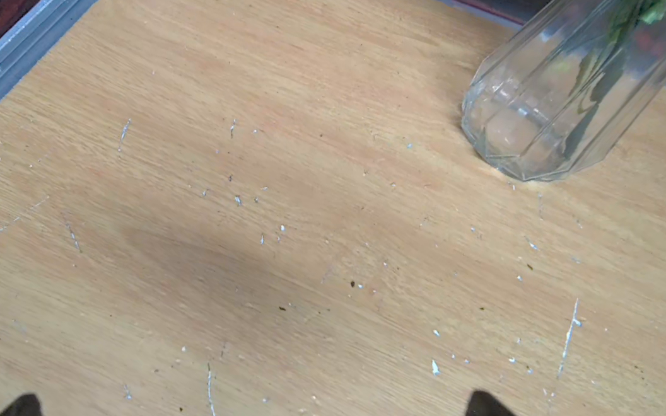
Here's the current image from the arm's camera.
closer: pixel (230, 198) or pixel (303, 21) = Pixel (230, 198).
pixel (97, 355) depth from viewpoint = 23.1 centimetres.
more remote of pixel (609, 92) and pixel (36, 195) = Pixel (609, 92).
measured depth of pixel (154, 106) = 31.5 centimetres.
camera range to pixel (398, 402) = 27.7 centimetres.
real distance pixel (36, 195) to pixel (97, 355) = 11.3 centimetres.
